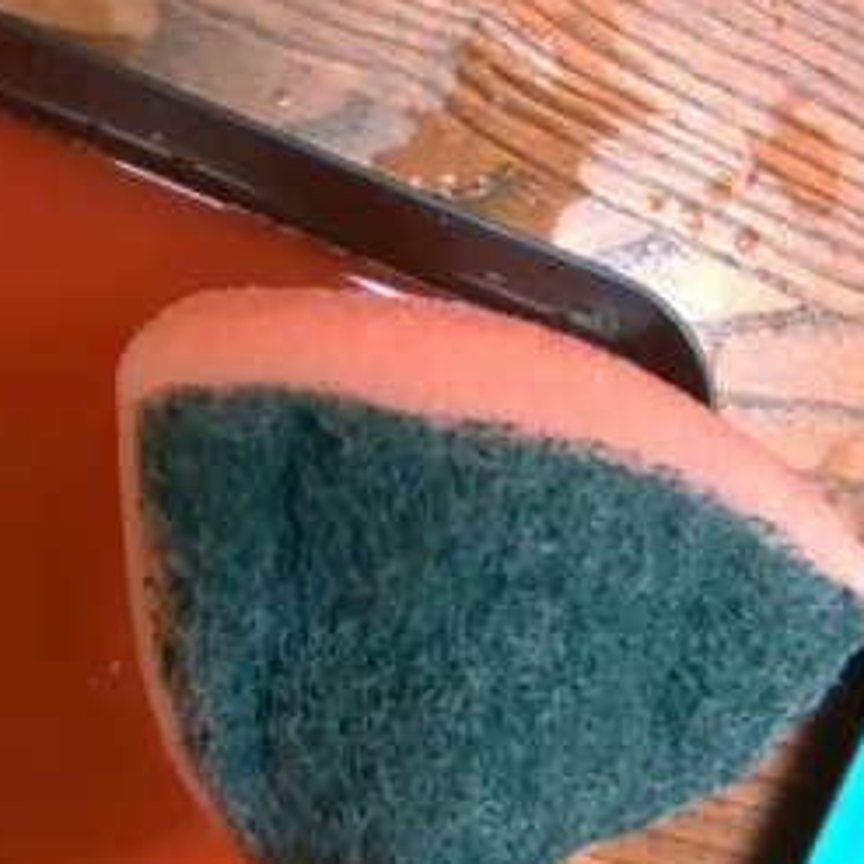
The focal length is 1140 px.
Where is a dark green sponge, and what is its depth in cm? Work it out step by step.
Pixel: (494, 645)
Endpoints: (257, 385), (620, 830)
Apparent size = √((620 - 257)² + (830 - 385)²) = 574 px
Actual size ≈ 3.9 cm
Distance from the camera = focal length × actual size / apparent size = 1140 × 3.9 / 574 = 7.7 cm
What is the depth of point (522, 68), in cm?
20.5
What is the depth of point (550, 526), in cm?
7.5
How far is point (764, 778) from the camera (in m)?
0.238
